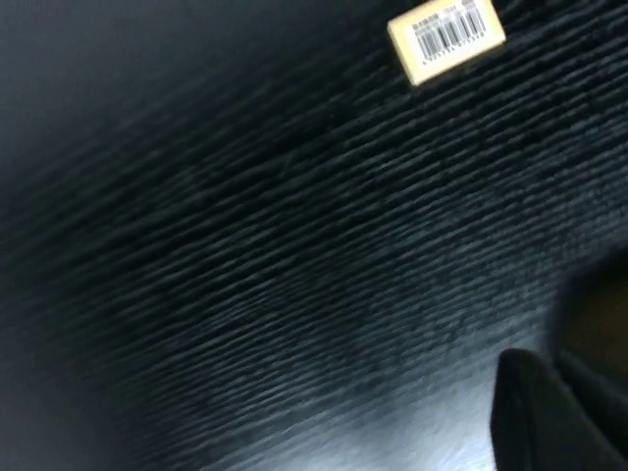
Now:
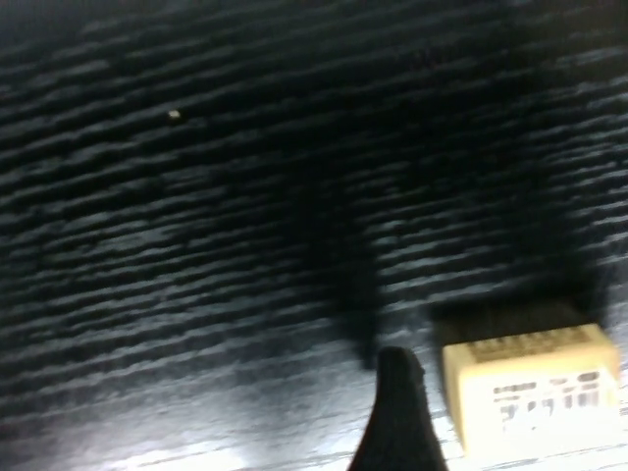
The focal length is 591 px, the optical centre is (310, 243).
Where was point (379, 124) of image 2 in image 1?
out of view
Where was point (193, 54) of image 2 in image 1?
out of view
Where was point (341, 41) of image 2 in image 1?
out of view
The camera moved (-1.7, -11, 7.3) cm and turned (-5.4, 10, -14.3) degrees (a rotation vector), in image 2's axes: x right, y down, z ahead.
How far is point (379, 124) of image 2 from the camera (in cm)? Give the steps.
In image 1: out of view, so can't triangulate
Depth by eye ≈ 12.6 cm
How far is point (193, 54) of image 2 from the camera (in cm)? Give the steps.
In image 1: out of view, so can't triangulate
Depth by eye ≈ 12.5 cm
